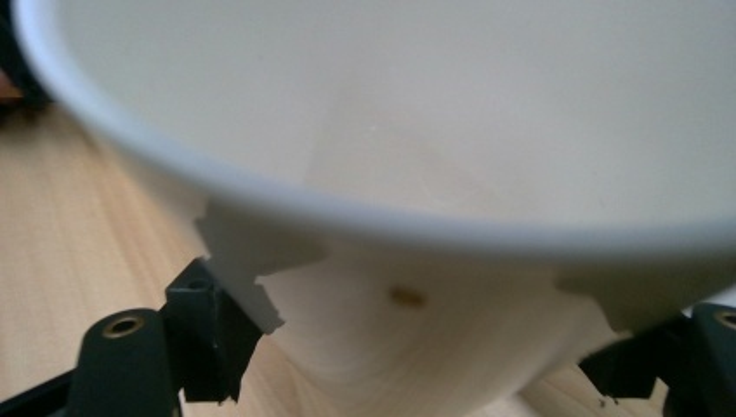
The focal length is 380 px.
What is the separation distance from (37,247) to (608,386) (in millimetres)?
282

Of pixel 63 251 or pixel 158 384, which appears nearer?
pixel 158 384

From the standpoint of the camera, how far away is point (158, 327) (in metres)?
0.06

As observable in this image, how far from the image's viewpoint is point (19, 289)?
203 millimetres

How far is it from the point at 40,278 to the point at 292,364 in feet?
0.50

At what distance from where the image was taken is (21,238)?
8.76 inches

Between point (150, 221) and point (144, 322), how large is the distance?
0.646 ft

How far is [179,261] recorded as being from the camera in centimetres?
21.8

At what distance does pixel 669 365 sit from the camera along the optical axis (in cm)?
7.1

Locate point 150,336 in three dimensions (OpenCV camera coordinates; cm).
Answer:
(-3.6, 2.1, 6.2)

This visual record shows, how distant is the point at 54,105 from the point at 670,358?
40.3 centimetres

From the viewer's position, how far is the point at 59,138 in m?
0.28

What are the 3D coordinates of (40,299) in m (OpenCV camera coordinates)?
(-0.174, 0.049, 0.199)

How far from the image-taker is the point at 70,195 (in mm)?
246

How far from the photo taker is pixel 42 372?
0.18 meters

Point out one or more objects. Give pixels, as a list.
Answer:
- cup [408,174]

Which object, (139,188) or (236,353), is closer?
(236,353)

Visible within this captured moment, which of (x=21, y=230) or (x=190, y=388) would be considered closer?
(x=190, y=388)
